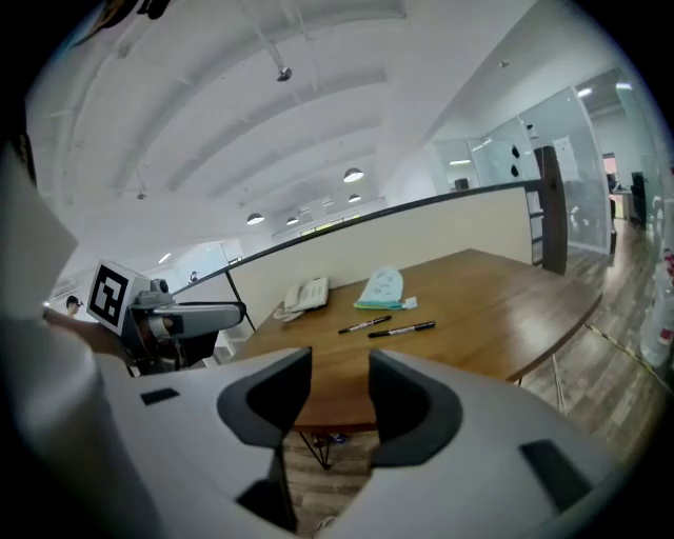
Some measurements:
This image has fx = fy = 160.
### Along the viewing direction, how far away is pixel (x=391, y=124)?
Approximately 278 centimetres

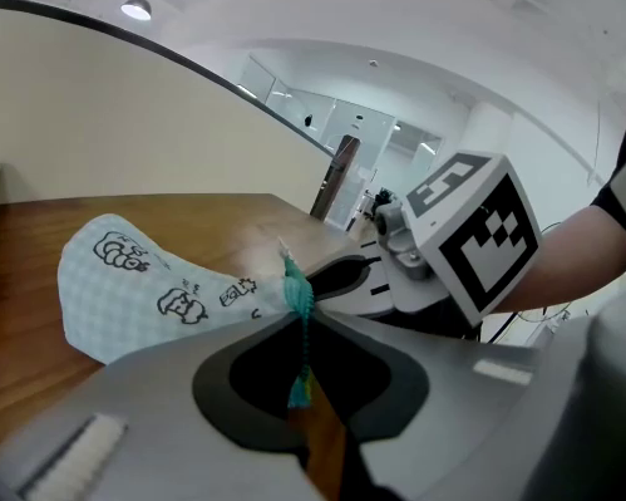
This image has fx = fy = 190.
### Along the viewing direction, how far away is pixel (x=203, y=260)?
Approximately 23 centimetres

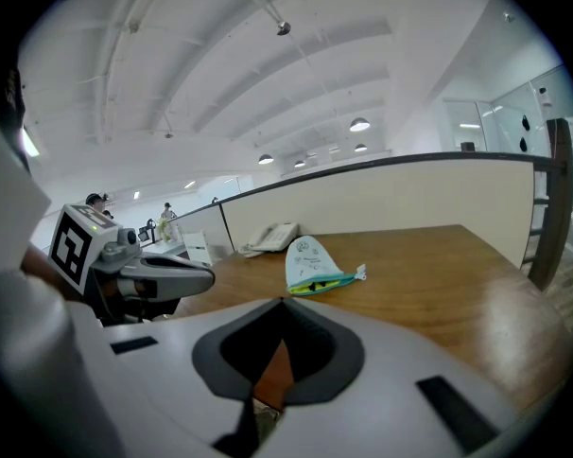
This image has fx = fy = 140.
### Along the viewing direction, how far away is pixel (x=211, y=105)?
Approximately 255 centimetres

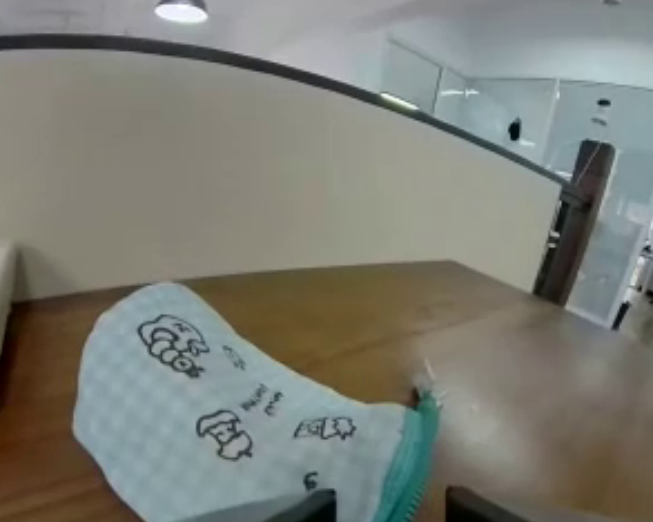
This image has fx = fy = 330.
### Along the viewing direction, how far away is pixel (x=651, y=141)?
Approximately 226 centimetres

